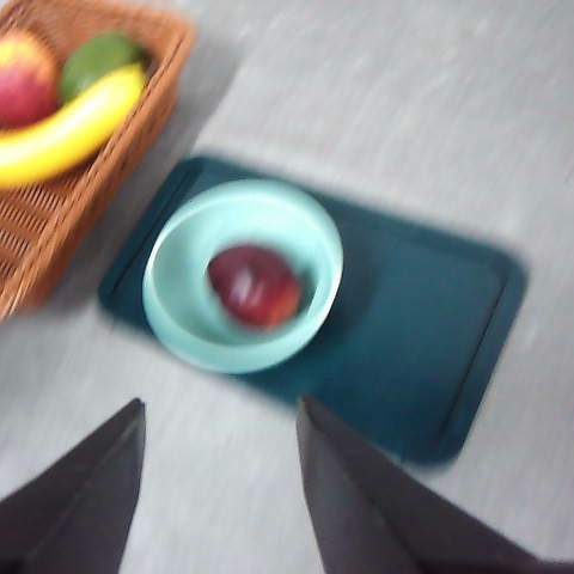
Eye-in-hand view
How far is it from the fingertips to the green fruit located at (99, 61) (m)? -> 0.369 m
